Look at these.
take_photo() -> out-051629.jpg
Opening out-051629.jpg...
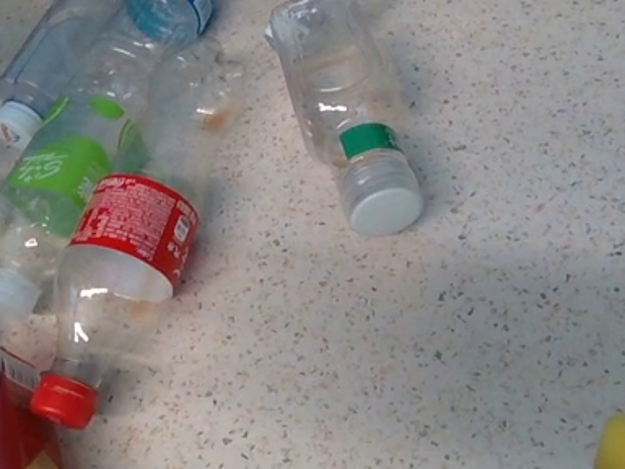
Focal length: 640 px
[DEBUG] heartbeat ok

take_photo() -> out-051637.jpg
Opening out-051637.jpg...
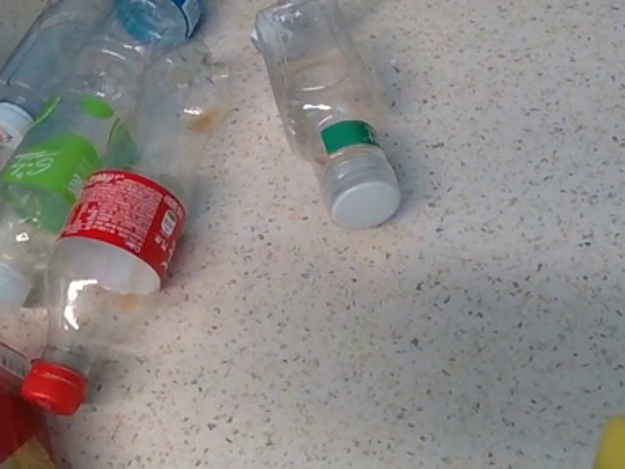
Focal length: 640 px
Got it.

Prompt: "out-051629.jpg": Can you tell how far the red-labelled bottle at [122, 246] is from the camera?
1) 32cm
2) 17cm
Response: 1

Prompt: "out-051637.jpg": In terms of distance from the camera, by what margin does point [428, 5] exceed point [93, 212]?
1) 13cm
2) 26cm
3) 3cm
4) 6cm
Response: 1

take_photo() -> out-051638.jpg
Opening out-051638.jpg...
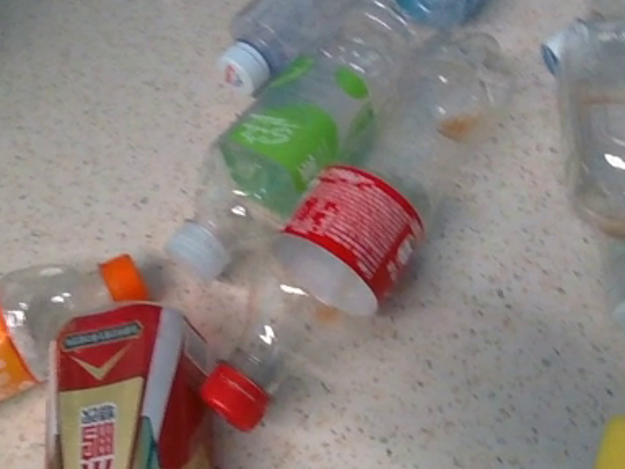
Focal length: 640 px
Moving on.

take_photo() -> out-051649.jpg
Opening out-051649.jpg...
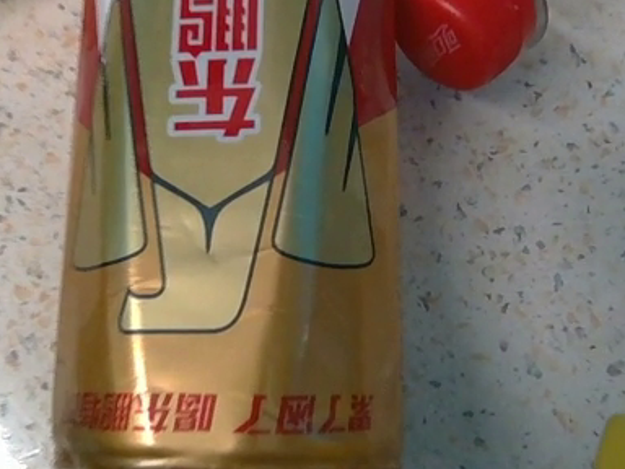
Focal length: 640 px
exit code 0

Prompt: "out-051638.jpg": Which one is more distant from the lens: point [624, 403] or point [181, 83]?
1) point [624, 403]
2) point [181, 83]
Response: 2

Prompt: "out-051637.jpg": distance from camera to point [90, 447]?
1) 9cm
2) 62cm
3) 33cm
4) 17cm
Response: 3

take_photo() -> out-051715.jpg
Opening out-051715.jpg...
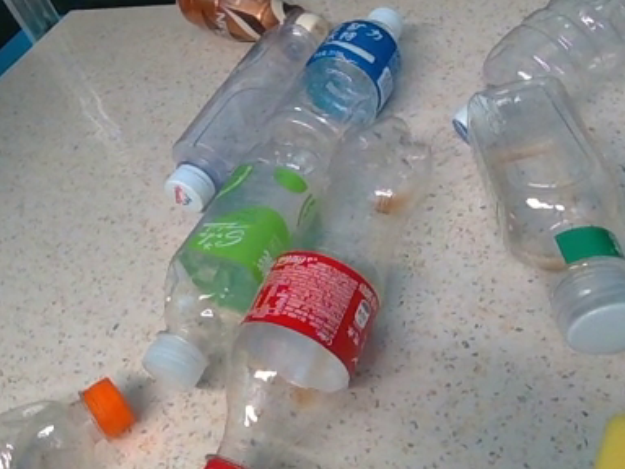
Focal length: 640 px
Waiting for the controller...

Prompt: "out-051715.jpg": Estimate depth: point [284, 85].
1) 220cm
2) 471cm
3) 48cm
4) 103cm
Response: 3

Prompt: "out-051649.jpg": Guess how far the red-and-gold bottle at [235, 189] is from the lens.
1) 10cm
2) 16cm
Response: 1

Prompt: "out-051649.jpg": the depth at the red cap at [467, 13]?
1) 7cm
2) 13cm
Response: 2

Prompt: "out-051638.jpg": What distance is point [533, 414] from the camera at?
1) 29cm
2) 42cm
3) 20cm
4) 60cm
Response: 1

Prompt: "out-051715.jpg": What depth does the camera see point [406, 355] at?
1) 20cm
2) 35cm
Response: 2

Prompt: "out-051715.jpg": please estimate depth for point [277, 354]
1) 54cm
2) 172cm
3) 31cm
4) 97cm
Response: 3

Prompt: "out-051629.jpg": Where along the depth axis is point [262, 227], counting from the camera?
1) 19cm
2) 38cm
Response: 2

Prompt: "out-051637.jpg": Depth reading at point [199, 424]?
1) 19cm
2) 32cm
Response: 2

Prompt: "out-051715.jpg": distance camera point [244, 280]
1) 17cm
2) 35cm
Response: 2

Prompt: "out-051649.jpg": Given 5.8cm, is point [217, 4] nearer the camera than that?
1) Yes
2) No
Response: 2

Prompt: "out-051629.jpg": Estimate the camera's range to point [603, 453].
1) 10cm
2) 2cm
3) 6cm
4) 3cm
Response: 1

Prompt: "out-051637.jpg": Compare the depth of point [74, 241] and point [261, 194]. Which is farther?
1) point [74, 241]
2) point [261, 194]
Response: 2

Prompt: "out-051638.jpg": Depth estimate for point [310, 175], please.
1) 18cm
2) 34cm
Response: 2

